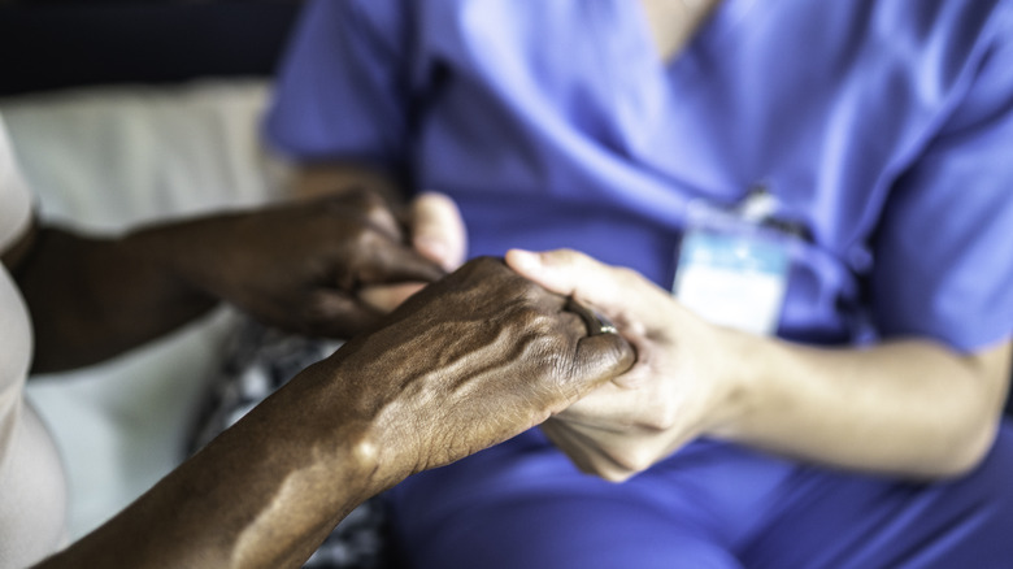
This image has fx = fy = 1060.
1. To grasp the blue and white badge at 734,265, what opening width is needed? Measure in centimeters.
The true width of the blue and white badge at 734,265 is 8.0 cm.
